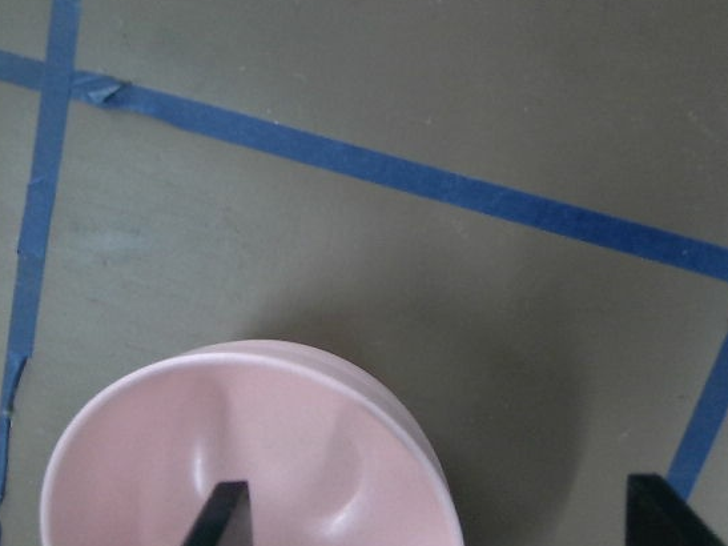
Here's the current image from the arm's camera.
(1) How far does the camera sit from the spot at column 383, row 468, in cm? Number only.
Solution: 20.7
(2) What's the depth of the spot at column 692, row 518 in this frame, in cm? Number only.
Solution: 12.0
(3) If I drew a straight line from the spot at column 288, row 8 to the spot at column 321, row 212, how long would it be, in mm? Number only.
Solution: 63
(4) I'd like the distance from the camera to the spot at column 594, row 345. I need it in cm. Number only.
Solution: 19.8
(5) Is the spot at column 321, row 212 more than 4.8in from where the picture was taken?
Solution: yes
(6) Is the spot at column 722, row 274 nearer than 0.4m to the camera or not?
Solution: yes
